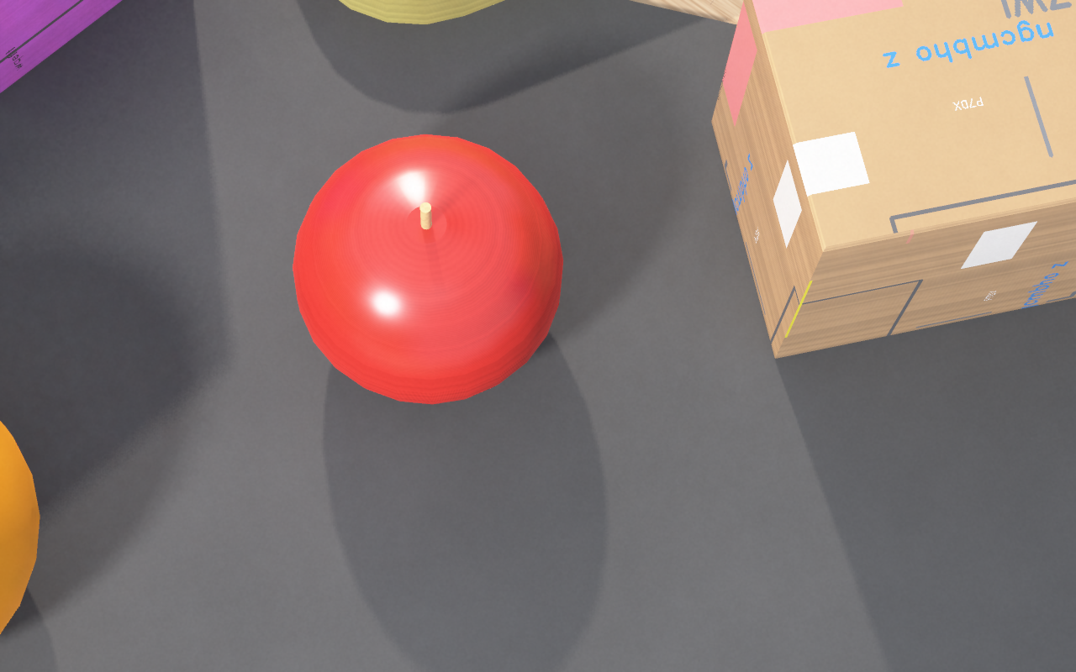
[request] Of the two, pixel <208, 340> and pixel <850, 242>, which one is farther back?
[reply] pixel <208, 340>
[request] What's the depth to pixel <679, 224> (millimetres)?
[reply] approximately 545 mm
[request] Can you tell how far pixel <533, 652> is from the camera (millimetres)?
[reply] approximately 509 mm
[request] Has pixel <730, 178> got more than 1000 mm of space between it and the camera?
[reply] no
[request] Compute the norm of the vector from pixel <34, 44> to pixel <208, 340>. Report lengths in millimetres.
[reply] approximately 90 mm
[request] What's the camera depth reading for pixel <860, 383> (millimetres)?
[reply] approximately 533 mm
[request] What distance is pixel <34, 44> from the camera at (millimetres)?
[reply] approximately 544 mm
